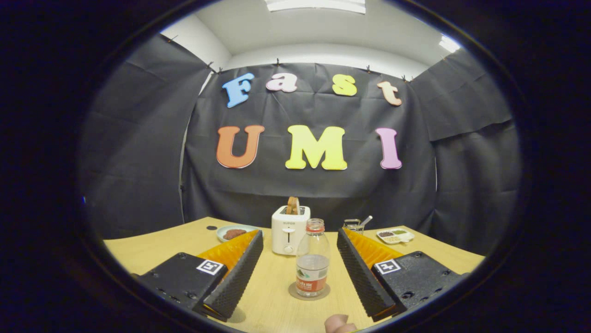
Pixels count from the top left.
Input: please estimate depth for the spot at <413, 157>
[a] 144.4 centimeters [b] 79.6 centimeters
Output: [b] 79.6 centimeters
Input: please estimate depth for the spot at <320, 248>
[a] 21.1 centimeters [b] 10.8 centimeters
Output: [a] 21.1 centimeters
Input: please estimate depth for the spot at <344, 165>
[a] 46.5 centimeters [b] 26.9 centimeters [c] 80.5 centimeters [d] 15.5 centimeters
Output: [c] 80.5 centimeters
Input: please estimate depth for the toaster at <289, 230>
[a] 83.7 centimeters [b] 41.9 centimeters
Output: [b] 41.9 centimeters
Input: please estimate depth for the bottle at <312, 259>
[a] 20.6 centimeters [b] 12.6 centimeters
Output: [a] 20.6 centimeters
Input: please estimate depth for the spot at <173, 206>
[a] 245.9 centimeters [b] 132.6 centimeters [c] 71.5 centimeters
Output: [c] 71.5 centimeters
